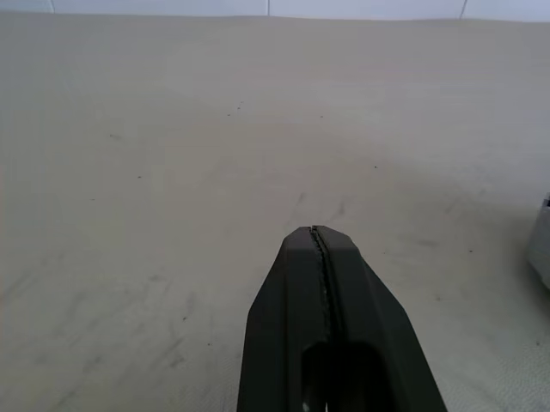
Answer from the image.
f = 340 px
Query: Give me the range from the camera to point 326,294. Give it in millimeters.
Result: I'd say 67 mm.
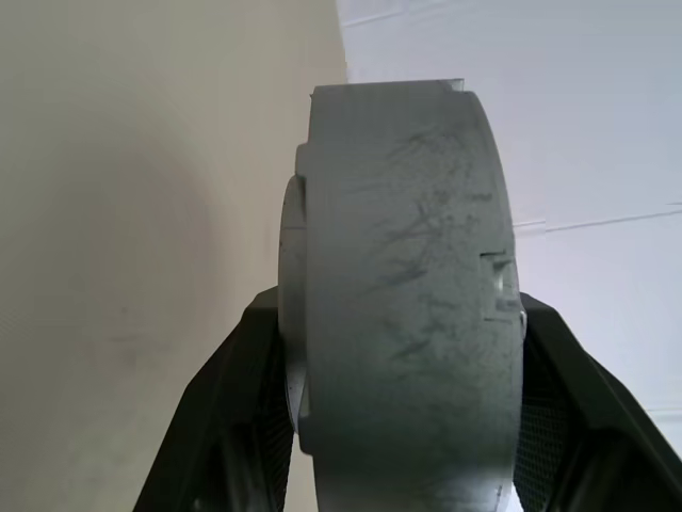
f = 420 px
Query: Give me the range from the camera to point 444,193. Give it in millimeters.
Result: I'd say 65 mm.
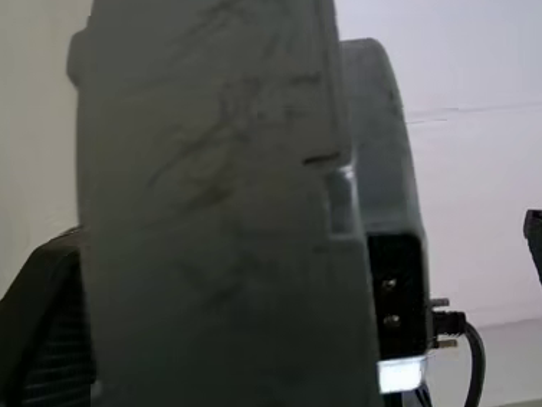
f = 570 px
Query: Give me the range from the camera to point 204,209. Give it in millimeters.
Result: I'd say 62 mm.
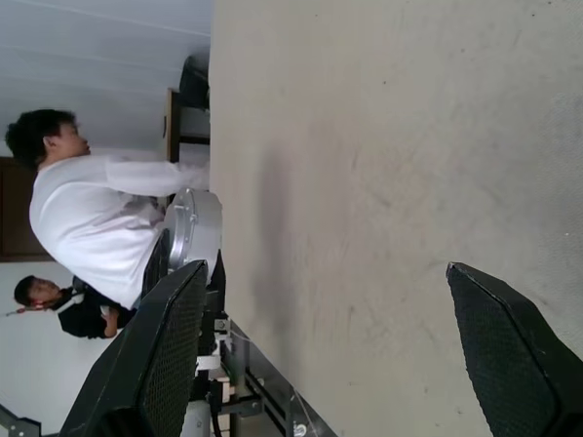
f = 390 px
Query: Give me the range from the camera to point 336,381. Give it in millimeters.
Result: I'd say 273 mm.
